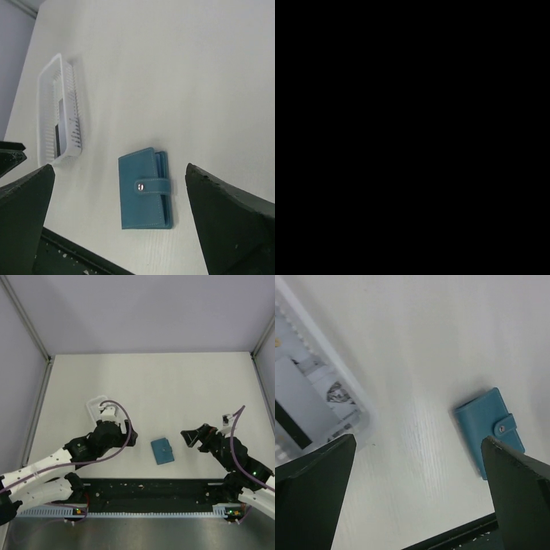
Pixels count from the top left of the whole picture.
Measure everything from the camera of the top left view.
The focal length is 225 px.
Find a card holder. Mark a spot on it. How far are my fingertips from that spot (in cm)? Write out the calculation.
Where the fingertips would meet: at (119, 169), depth ~ 14.9 cm
Card holder: at (145, 196), depth ~ 30.0 cm
Forward = object depth - fingertip depth = 30.0 - 14.9 = 15.1 cm
Right of the fingertips ~ 3.1 cm
Down from the fingertips ~ 5.6 cm
Total distance = sqrt(forward**2 + right**2 + down**2) = sqrt(15.1**2 + 3.1**2 + 5.6**2) = 16.4 cm
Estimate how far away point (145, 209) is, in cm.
29.6
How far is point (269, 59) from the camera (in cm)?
25.7
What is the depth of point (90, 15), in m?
0.559
